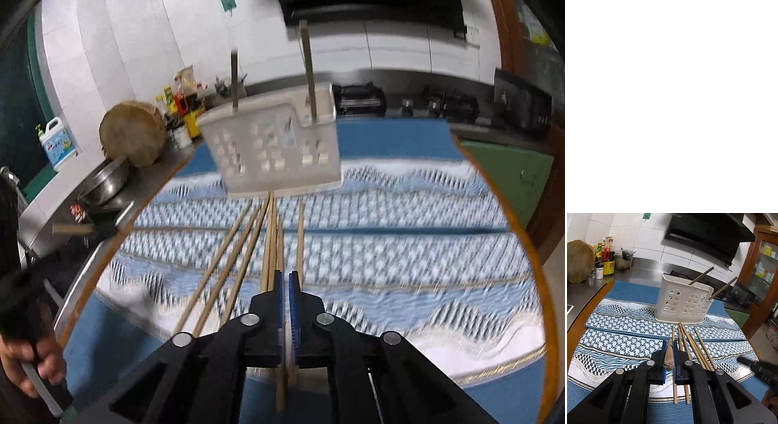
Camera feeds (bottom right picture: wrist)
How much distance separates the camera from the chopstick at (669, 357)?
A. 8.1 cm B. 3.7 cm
A
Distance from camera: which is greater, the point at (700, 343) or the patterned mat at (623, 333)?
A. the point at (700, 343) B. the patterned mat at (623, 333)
A
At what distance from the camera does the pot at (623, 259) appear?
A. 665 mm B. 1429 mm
A
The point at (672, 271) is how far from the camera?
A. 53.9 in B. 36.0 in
B
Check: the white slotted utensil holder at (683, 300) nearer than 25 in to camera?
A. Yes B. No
A
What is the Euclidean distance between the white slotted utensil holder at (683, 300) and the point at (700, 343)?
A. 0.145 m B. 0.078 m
A
